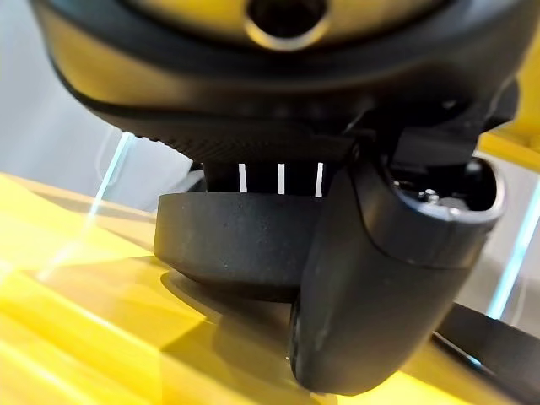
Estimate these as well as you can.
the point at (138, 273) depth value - 12.1 centimetres
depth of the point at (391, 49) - 4.9 centimetres
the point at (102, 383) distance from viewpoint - 7.3 centimetres
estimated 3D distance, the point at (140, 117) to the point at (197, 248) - 5.3 centimetres
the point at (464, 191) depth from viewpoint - 6.6 centimetres
